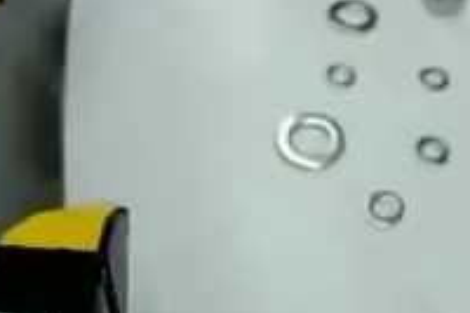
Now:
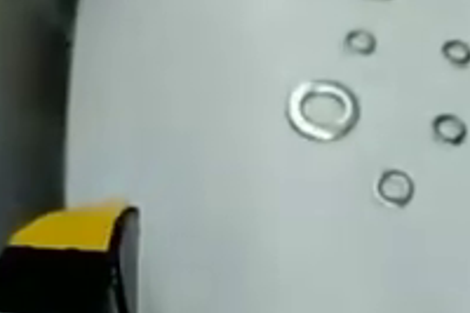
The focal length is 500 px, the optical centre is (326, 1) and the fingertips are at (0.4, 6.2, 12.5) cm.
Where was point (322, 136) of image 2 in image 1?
[311, 165]
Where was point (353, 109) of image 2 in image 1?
[339, 138]
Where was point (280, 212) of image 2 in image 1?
[275, 238]
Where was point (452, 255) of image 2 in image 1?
[445, 268]
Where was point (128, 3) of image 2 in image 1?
[114, 47]
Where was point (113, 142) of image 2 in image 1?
[107, 181]
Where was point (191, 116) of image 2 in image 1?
[183, 152]
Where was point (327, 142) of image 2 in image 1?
[316, 170]
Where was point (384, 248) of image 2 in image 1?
[376, 267]
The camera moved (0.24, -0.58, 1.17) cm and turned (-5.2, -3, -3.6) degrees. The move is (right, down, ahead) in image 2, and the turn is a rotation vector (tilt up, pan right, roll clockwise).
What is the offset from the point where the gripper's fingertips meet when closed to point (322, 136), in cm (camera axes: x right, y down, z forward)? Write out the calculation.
Match in image 1: (311, 165)
Lens distortion: too large to triangulate
Estimated depth ≈ 23.5 cm
Right of the camera ≈ -0.2 cm
Down from the camera ≈ 6.5 cm
Offset = (right, down, depth) - fingertips = (-0.2, 6.5, 23.5) - (0.4, 6.2, 12.5) = (-0.6, 0.3, 11.0) cm
If I closed now, would that point be between the fingertips? no
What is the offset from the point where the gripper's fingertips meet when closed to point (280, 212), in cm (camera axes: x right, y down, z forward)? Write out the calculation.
Match in image 1: (275, 238)
Lens distortion: too large to triangulate
Estimated depth ≈ 20.3 cm
Right of the camera ≈ -2.0 cm
Down from the camera ≈ 9.2 cm
Offset = (right, down, depth) - fingertips = (-2.0, 9.2, 20.3) - (0.4, 6.2, 12.5) = (-2.4, 3.0, 7.8) cm
If I closed now, would that point be between the fingertips? no
